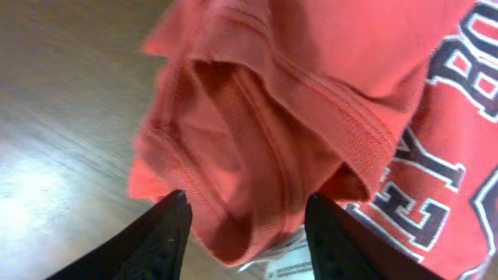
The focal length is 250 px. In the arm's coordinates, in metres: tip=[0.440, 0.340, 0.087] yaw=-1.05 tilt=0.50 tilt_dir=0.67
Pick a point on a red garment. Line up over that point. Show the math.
Red garment: pixel (296, 86)
Going straight down, the gripper lands at: (247, 228)
Error right in the image ~ 0.019 m
Error up in the image ~ 0.056 m
Image right, in the arm's axes = (cos(yaw), sin(yaw)) = (cos(-1.05), sin(-1.05)) = (0.498, -0.867)
Image up, in the arm's axes = (-sin(yaw), cos(yaw)) = (0.867, 0.498)
Move = error right * image right + error up * image up = 0.019 * (0.498, -0.867) + 0.056 * (0.867, 0.498) = (0.058, 0.011) m
New position = tip + move = (0.440, 0.340) + (0.058, 0.011) = (0.498, 0.351) m
Length of the move = sqrt(0.058**2 + 0.011**2) = 0.059 m
Already lined up (within 0.02 m)? 0.059 >= 0.02, so no
